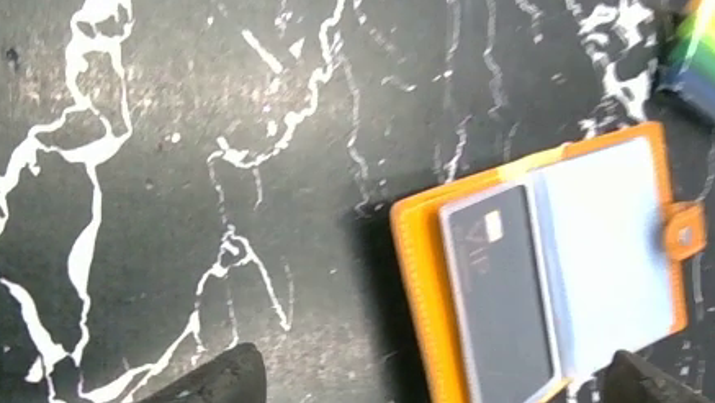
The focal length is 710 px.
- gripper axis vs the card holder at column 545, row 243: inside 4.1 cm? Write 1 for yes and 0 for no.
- 0
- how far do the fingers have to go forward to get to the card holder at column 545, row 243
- 118 mm.
